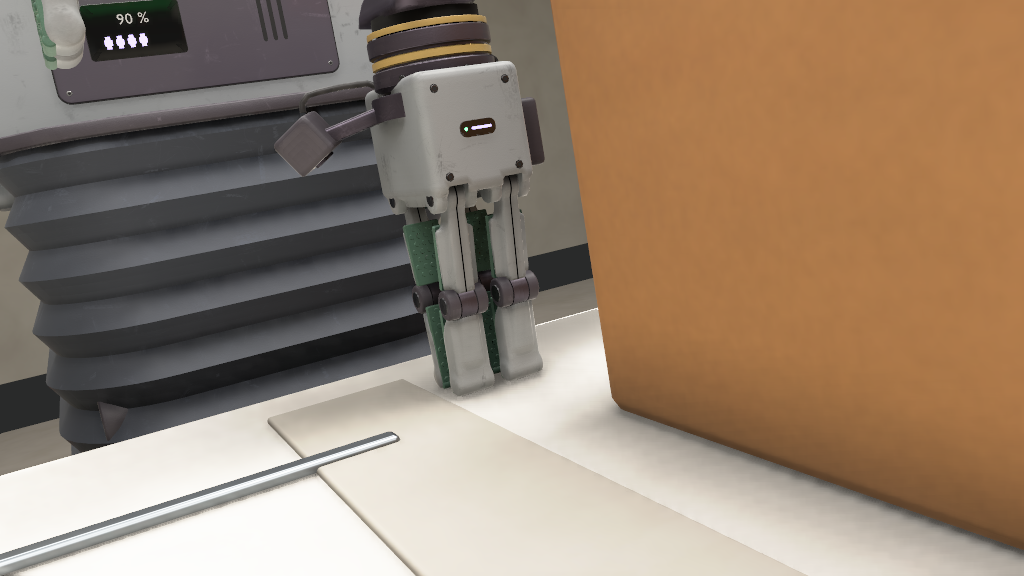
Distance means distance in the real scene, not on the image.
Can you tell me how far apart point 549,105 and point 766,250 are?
6521mm

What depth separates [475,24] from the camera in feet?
1.41

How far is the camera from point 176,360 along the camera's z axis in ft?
1.85

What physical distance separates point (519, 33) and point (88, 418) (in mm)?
6243

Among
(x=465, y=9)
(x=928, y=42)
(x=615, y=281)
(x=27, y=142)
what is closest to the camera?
(x=928, y=42)

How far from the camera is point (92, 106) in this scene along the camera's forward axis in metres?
0.63

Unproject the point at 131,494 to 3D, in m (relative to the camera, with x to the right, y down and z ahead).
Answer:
(-0.171, 0.093, 0.391)

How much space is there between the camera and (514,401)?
431 mm

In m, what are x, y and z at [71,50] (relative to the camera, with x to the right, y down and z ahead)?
(-0.146, -0.078, 0.287)

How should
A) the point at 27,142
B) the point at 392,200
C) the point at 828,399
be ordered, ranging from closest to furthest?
the point at 828,399 < the point at 392,200 < the point at 27,142

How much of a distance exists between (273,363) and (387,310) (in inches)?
3.44

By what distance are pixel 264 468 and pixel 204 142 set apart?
25.4 centimetres

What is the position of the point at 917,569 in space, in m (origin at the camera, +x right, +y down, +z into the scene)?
(0.106, 0.074, 0.227)

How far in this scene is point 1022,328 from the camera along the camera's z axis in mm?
209

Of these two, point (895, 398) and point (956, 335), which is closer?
point (956, 335)

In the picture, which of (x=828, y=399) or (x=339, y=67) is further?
(x=339, y=67)

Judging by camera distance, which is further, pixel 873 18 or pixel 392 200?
pixel 392 200

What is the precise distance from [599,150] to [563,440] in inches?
4.78

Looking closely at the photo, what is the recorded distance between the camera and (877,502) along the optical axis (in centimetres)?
26.6

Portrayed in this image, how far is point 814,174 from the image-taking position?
0.837 feet

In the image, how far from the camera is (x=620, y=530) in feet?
0.89

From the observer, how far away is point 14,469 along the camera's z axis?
10.833 feet

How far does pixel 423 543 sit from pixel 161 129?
0.37m
